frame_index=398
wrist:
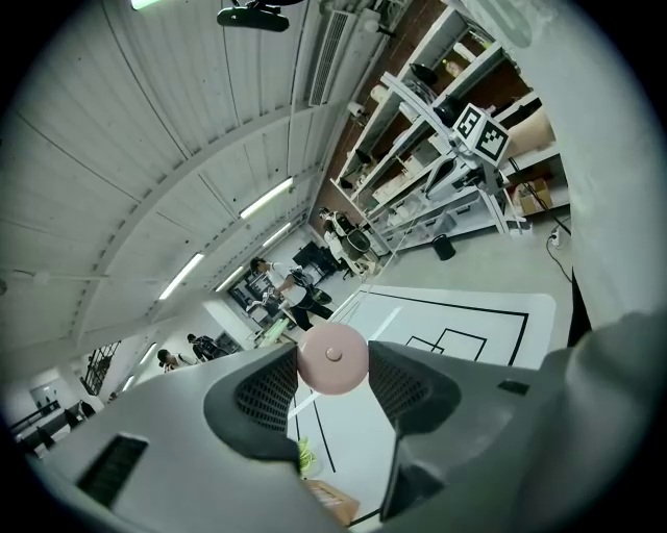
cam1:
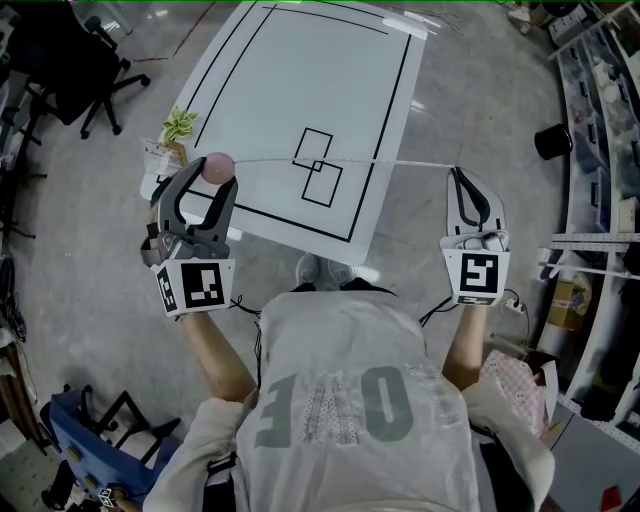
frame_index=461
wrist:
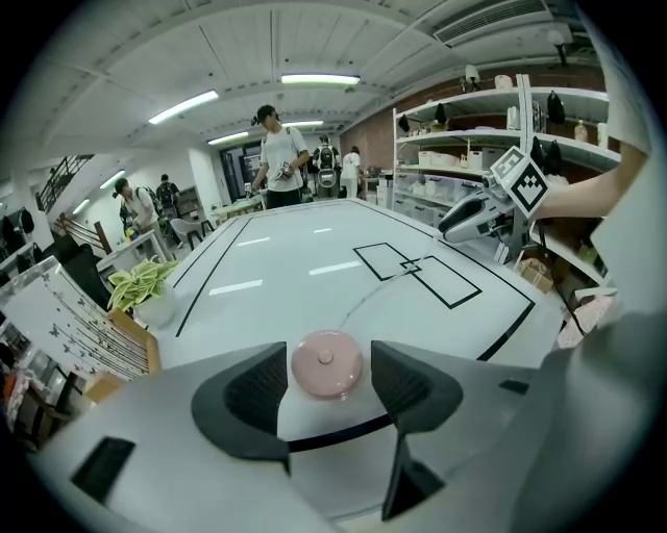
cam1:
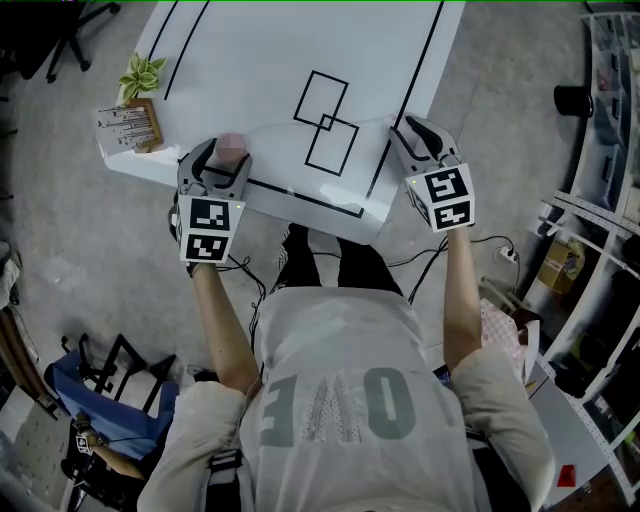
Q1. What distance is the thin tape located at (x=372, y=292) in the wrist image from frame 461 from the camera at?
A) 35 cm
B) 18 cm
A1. B)

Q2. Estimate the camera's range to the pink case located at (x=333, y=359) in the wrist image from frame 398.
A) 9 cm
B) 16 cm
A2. A)

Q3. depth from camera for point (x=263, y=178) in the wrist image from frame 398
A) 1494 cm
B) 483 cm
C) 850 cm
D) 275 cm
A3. D)

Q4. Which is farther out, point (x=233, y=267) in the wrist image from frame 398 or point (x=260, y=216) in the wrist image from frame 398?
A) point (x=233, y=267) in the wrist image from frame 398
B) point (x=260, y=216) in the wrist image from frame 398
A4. A)

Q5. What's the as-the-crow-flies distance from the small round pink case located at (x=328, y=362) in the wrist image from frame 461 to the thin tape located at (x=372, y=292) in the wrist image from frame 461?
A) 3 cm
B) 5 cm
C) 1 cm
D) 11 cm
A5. D)

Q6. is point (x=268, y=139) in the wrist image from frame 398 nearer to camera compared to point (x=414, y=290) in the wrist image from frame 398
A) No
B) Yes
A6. A)

